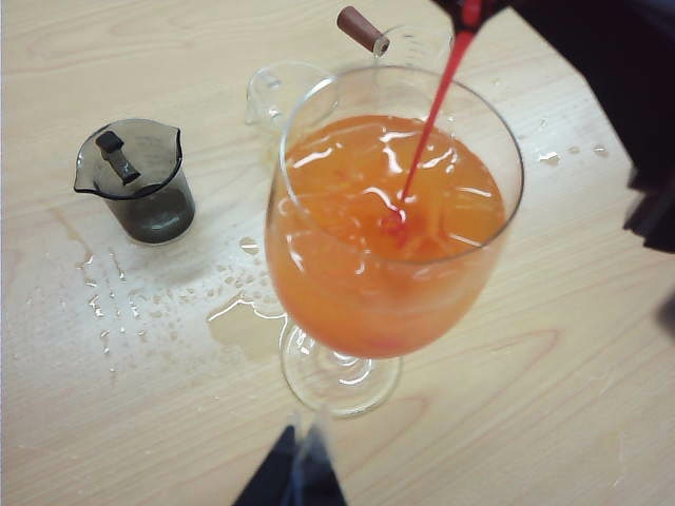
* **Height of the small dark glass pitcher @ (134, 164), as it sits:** 6 cm
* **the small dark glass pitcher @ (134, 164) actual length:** 8 cm
